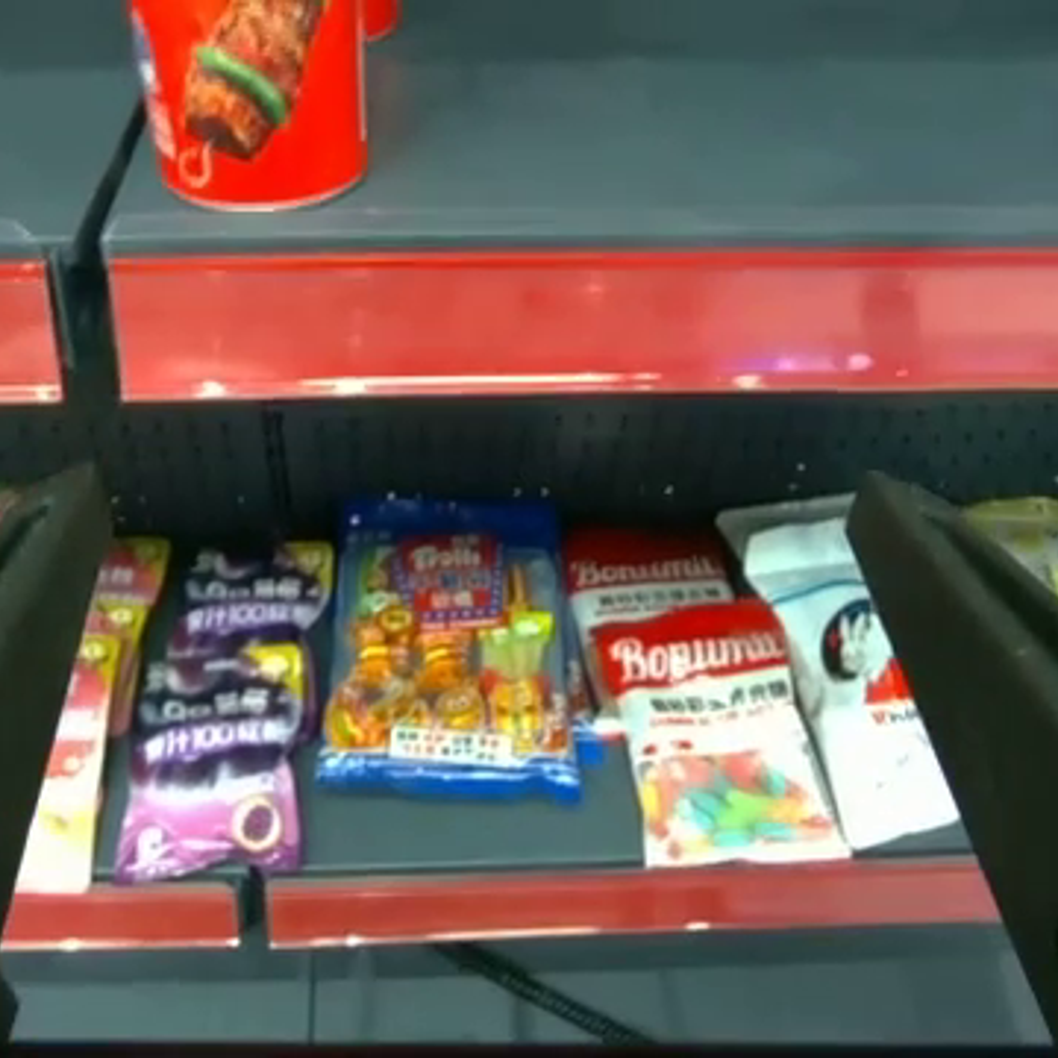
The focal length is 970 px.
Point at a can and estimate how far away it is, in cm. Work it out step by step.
Location: (248, 60)
Opposite edges: (148, 105), (362, 105)
Span in the image = 362 − 148 = 214 px
True span ≈ 6.2 cm
Depth = focal length × true span ÷ span in the image = 970 × 6.2 ÷ 214 = 28.1 cm
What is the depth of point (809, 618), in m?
0.639
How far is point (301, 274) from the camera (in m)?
0.272
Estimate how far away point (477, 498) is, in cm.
73.9
